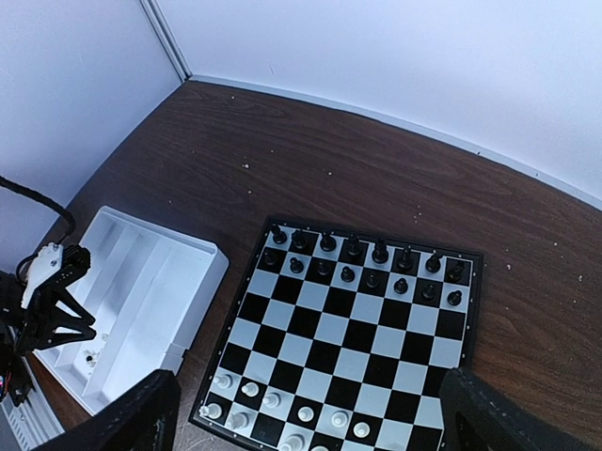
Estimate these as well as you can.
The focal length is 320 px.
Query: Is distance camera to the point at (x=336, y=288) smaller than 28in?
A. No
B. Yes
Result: B.
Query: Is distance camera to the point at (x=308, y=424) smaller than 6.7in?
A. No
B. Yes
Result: A.
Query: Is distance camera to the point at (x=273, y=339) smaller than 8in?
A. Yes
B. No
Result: B.
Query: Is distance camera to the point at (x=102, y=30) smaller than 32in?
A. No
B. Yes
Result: B.
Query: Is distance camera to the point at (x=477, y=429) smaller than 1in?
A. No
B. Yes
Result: A.
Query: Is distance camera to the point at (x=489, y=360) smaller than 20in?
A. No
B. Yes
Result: B.
